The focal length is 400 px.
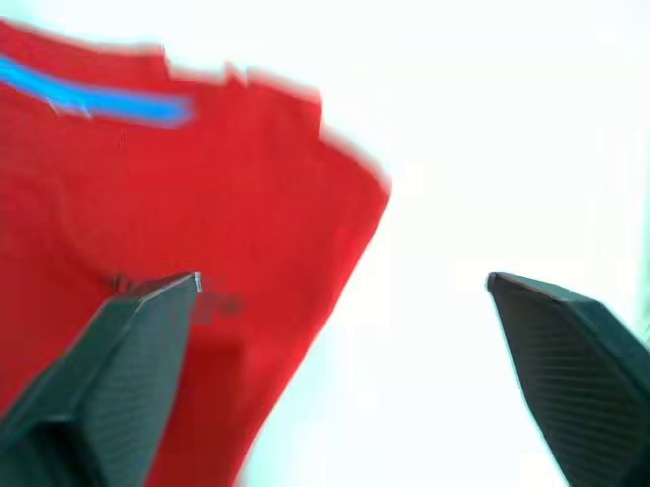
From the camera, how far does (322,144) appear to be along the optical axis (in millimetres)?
197

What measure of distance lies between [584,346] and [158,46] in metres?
0.224

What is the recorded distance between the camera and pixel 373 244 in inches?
7.21

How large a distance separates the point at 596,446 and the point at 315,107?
182mm

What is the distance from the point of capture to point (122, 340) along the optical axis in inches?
2.48

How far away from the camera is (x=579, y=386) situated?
66mm

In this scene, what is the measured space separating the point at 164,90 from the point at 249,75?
0.142 feet

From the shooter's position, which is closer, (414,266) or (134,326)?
(134,326)

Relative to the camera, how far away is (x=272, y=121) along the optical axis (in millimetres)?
198

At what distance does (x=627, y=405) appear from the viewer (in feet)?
0.190

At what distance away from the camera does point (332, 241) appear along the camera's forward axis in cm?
17.5

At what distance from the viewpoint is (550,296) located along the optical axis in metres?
0.075

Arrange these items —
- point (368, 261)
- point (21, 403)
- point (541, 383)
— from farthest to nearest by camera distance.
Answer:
1. point (368, 261)
2. point (541, 383)
3. point (21, 403)

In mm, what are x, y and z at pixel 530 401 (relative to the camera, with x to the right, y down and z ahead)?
(43, 33, 81)

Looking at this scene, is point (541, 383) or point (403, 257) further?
point (403, 257)

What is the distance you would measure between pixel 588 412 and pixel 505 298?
0.105ft

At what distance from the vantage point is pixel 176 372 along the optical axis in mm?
85

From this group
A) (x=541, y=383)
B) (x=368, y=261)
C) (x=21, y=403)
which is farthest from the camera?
(x=368, y=261)

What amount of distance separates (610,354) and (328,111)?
172 mm

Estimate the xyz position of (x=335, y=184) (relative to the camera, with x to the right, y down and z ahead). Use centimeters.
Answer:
(0.5, -2.7, 18.7)

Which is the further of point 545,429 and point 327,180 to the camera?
point 327,180

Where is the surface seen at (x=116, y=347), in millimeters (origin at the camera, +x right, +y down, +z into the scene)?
(-33, 17, 61)

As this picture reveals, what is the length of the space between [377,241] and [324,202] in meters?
0.030
